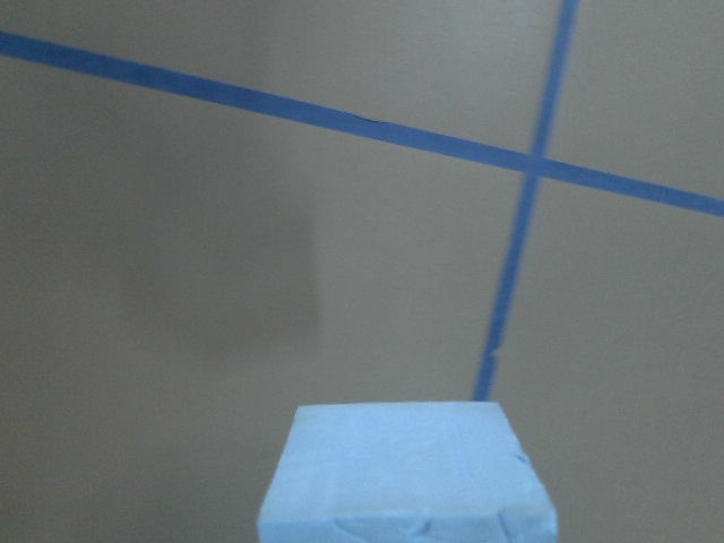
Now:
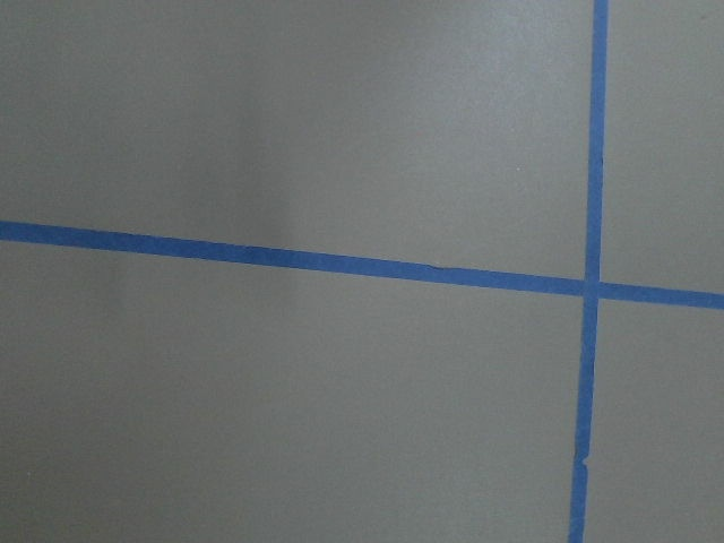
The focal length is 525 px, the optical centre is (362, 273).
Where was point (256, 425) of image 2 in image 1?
[186, 281]
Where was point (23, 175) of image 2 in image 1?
out of view
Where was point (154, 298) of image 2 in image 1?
[73, 121]
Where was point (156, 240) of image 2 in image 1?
[78, 51]
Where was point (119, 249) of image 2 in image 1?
[31, 57]
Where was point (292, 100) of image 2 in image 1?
out of view
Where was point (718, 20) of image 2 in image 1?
out of view
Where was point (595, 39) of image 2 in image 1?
out of view
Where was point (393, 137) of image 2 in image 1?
out of view
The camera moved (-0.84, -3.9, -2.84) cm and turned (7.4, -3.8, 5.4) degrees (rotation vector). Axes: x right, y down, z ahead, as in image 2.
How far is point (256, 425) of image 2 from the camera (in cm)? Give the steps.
Match in image 1: (186, 281)
Lens distortion: small
With the camera's turn undone = (186, 281) rotated by (-7.4, 3.8, -5.4) degrees = (227, 363)
Shift in y = 363 - 425 = -62 px
Pixels from centre = 363 - 273 = 90 px
Depth = (focal length · move down - pixels from centre · move ahead) / shift = (525 · (-3.9) - 90 · (-2.84)) / (-62) = (-2047.5 - (-255.6)) / (-62) = -1791.9 / (-62) = 28.9 cm
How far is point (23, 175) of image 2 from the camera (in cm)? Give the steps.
Match in image 1: out of view, so can't triangulate
Depth by eye ≈ 27.7 cm
